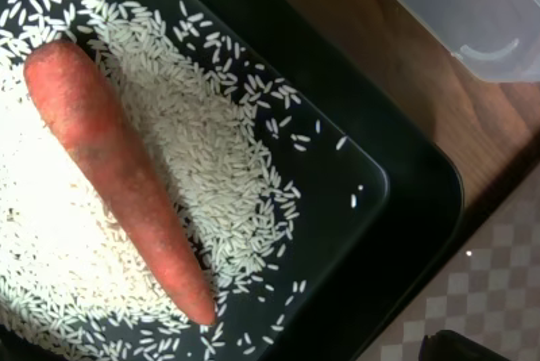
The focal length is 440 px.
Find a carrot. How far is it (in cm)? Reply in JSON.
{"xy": [76, 99], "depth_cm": 15.8}
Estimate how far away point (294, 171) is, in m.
0.207
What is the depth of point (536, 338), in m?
0.251
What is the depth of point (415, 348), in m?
0.238
